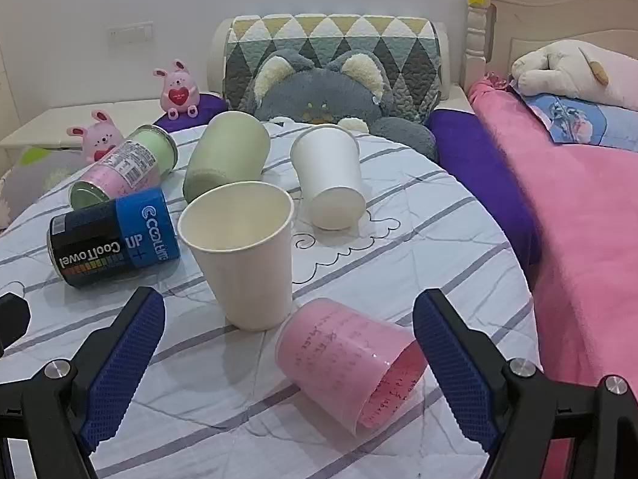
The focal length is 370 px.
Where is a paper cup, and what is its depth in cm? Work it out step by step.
Position in the image: (238, 229)
Edges: (234, 325), (237, 182)
Span in the image = sqrt((237 - 234)^2 + (325 - 182)^2) = 143 px
Actual span: about 9.9 cm
Depth = focal length * actual span / span in the image = 370 * 9.9 / 143 = 25.6 cm
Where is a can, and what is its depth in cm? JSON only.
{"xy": [123, 235], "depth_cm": 27.8}
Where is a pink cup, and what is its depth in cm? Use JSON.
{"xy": [355, 363], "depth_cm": 16.7}
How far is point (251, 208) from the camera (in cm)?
25.8
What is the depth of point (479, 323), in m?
0.234
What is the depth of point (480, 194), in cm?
62.2
